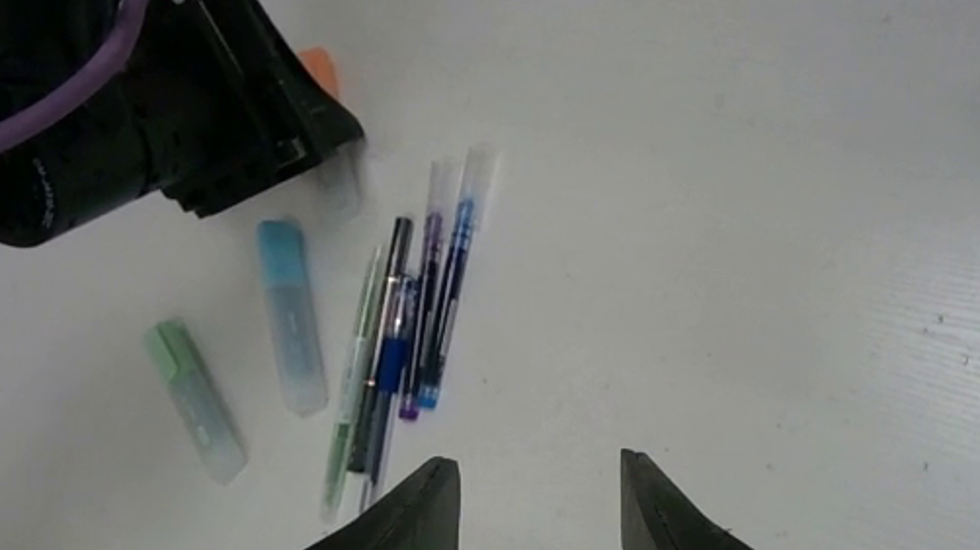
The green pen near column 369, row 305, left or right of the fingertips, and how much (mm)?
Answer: left: 102 mm
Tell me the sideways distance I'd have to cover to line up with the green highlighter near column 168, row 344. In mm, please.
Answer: left: 239 mm
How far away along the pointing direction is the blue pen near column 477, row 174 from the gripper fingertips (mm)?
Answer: 267 mm
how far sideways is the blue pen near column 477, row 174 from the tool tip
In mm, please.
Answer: left: 41 mm
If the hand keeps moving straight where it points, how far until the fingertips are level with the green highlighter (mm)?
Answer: 239 mm
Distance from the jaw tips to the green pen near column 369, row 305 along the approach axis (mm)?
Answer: 222 mm
